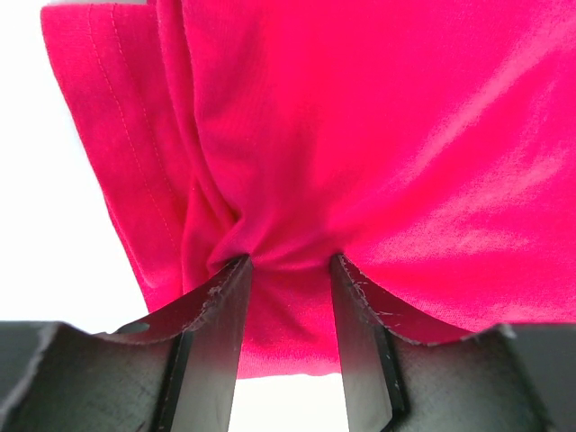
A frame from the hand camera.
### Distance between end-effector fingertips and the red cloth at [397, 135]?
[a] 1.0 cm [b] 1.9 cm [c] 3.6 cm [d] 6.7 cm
d

